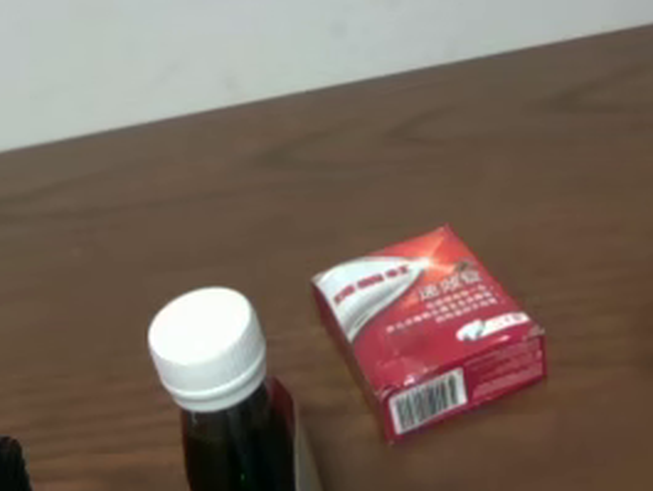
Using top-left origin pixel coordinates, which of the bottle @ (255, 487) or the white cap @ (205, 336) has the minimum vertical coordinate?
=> the white cap
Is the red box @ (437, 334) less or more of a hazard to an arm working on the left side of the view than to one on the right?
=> less
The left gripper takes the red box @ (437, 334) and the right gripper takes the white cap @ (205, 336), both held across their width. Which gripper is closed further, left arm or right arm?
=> right arm
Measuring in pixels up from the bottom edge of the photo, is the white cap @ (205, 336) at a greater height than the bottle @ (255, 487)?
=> yes
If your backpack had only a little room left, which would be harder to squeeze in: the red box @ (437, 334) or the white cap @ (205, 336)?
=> the red box
